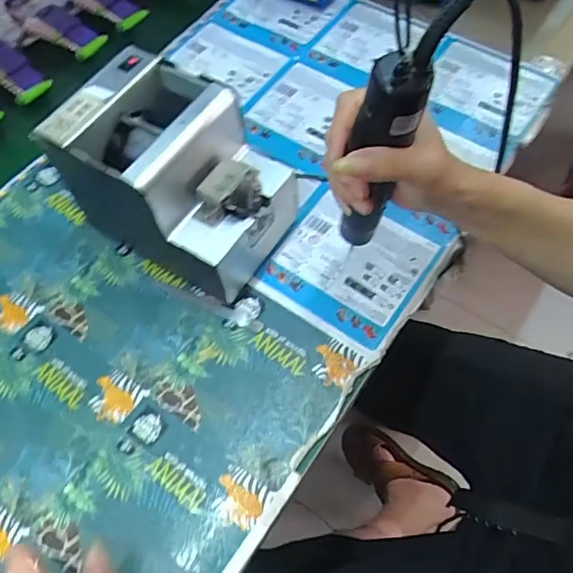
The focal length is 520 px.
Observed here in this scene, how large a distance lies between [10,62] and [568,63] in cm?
70.6

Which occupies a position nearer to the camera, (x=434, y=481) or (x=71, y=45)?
(x=71, y=45)

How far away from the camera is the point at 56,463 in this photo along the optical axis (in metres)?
0.444

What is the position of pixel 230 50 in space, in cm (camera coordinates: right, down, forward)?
(-7.3, -31.0, 68.2)

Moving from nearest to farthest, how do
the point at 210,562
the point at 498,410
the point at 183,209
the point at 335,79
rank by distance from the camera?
the point at 210,562 → the point at 183,209 → the point at 498,410 → the point at 335,79

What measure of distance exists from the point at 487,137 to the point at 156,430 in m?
0.470

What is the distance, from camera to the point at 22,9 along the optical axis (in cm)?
75.7

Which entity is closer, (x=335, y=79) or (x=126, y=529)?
(x=126, y=529)

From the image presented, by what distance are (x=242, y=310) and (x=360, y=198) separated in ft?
0.574

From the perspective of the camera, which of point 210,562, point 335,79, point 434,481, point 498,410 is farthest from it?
point 434,481

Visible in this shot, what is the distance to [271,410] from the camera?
455 mm

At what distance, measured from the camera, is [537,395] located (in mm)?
584

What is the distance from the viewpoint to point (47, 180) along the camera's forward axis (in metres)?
0.587

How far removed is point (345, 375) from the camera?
0.464m

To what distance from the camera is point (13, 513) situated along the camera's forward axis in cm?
42.7

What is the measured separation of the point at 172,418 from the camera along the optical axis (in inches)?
18.02

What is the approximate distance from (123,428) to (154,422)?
0.027m

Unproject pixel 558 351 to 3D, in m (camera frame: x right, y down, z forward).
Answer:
(0.640, 0.153, 1.225)

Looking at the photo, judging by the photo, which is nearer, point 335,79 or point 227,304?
point 227,304

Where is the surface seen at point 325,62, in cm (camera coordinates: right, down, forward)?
(5.0, -28.3, 65.5)

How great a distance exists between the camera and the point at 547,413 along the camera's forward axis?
0.566m

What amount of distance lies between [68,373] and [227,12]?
52.4cm

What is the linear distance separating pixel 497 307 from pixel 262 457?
962 mm
